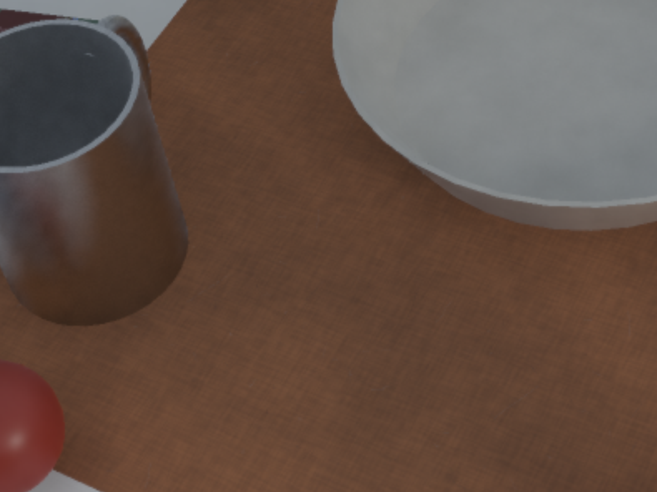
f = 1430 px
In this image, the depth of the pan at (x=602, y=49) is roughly 73 cm.
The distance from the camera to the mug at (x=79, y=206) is 60 cm.
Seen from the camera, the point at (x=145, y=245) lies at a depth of 64 cm.
